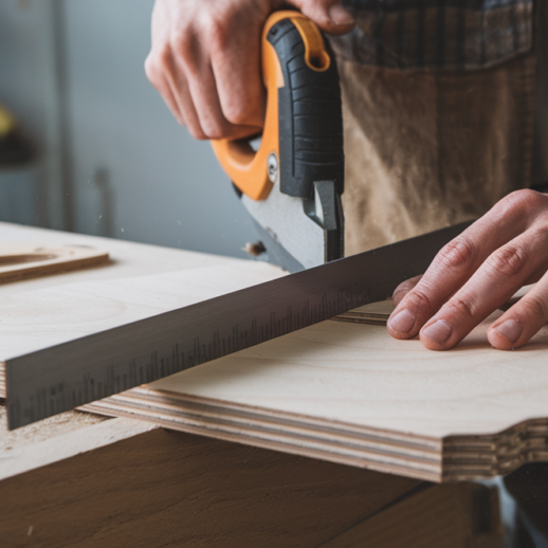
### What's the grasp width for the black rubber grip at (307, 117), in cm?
4.2 cm

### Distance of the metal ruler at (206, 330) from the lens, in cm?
60.5 cm

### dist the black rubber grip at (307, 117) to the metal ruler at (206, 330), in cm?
20.8 cm

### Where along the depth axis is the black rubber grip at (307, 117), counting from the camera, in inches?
29.6 in

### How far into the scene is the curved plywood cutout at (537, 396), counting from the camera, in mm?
558 mm

